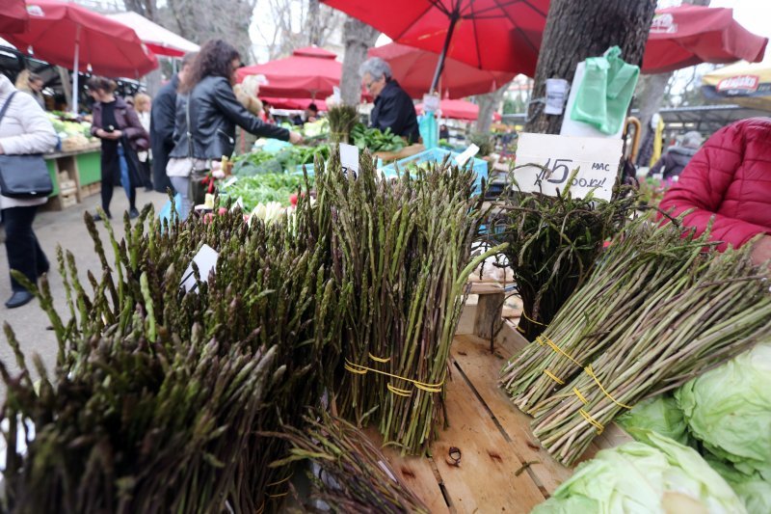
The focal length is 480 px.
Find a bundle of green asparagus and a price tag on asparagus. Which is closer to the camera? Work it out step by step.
Bundle of green asparagus: pixel (399, 288), depth ≈ 58.6 cm
Price tag on asparagus: pixel (565, 162), depth ≈ 82.0 cm
Depths: 58.6 < 82.0
Answer: bundle of green asparagus
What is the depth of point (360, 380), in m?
0.625
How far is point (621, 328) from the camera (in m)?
0.628
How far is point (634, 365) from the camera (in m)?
0.586
